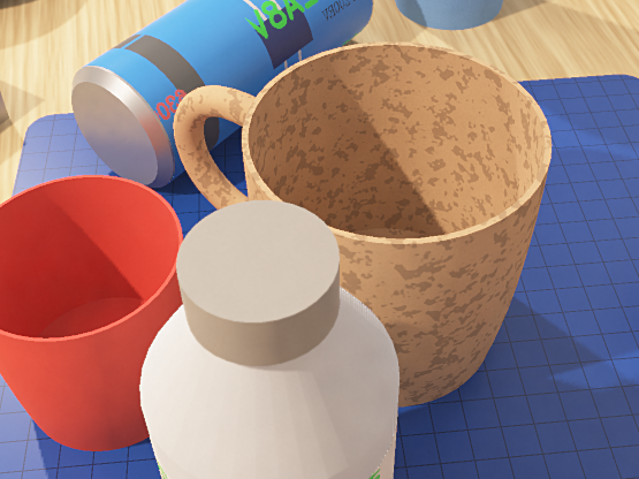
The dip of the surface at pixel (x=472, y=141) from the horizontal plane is 88 degrees.
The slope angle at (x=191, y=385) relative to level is 59 degrees.
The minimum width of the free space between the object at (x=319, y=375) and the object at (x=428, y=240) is 1.6cm.
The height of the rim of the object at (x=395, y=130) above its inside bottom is 7.7cm.
